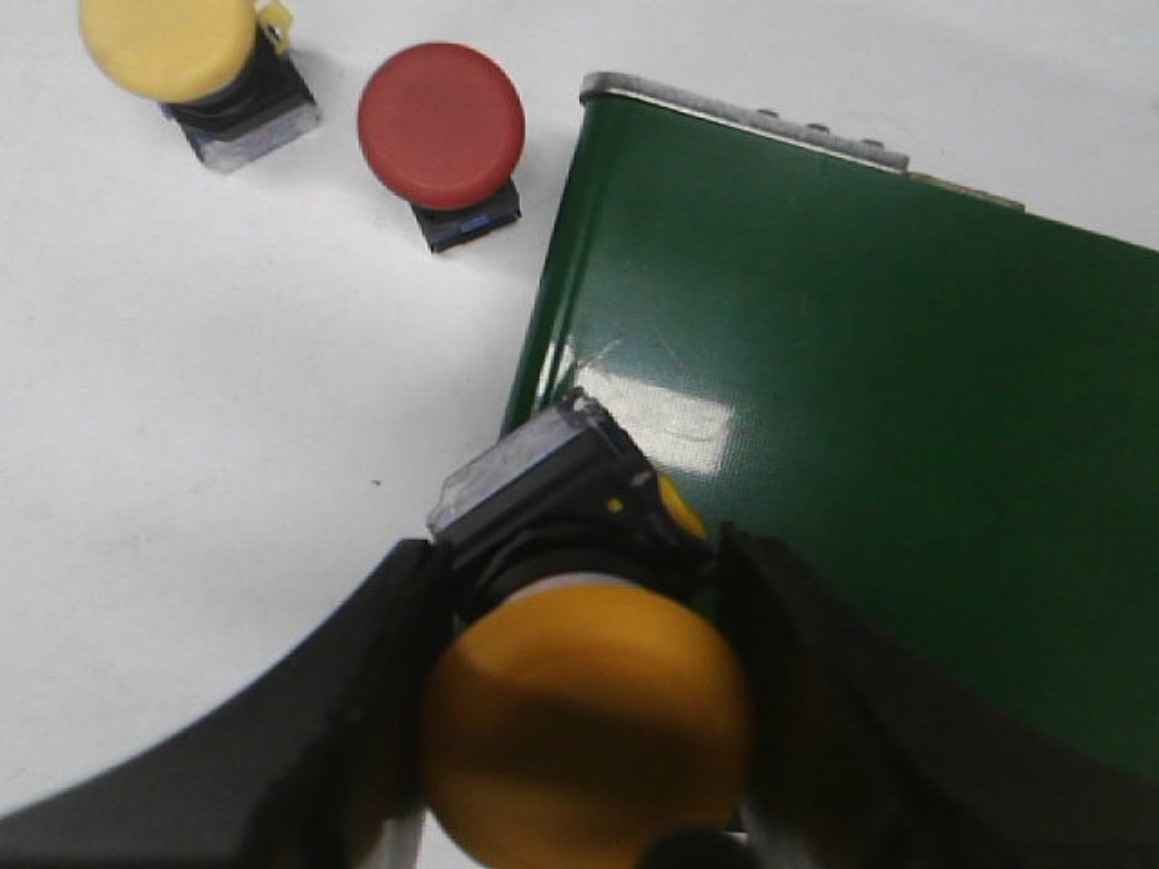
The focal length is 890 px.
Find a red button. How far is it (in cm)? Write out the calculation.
Pixel: (440, 113)
Edge pixels: (359, 126), (524, 126)
Span in pixels = 524 - 359 = 165 px
Physical span ≈ 3.8 cm
Distance = focal length * physical span / span in pixels = 890 * 3.8 / 165 = 20.5 cm
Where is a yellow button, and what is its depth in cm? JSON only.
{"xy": [167, 49], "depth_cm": 20.1}
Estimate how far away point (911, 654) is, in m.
0.090
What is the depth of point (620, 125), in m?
0.214
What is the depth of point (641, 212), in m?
0.215
